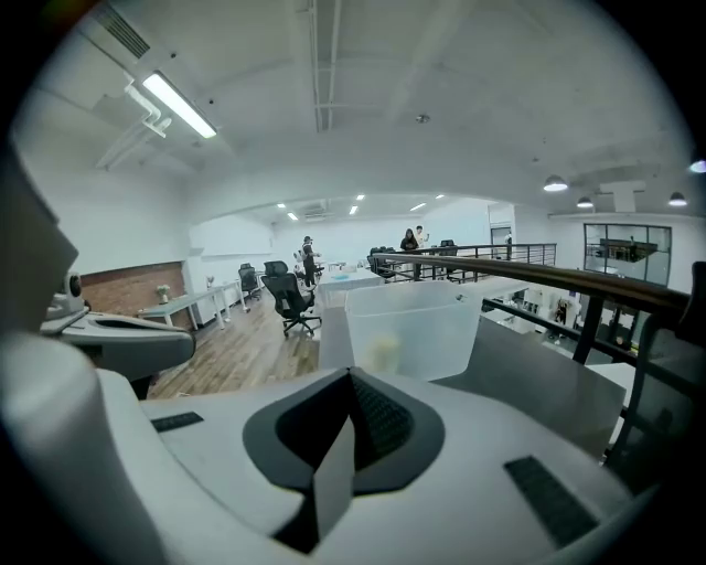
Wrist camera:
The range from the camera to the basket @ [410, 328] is 0.35 meters.
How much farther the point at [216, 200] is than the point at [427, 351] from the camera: 2.00 meters.
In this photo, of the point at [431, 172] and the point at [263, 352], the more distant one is the point at [431, 172].
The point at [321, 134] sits 2.23 meters from the camera.
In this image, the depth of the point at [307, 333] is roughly 2.32 meters.
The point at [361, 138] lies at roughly 2.31 meters from the camera.
